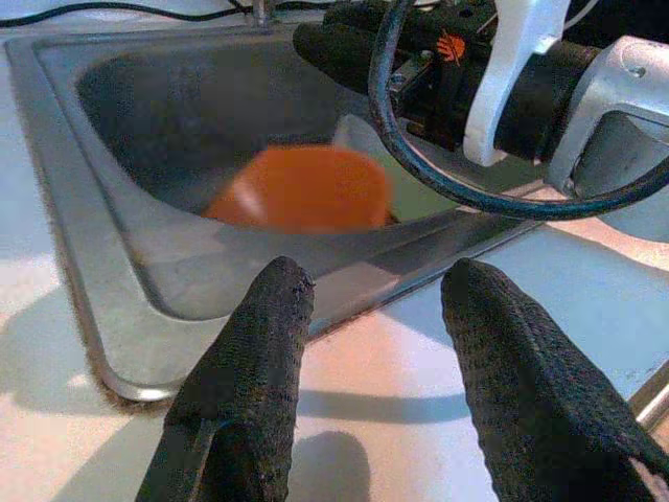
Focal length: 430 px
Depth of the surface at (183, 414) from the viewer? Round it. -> 6 cm.
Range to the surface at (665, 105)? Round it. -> 13 cm.
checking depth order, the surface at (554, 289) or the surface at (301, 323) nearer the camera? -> The surface at (301, 323).
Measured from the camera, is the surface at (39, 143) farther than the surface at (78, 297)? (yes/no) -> Yes.
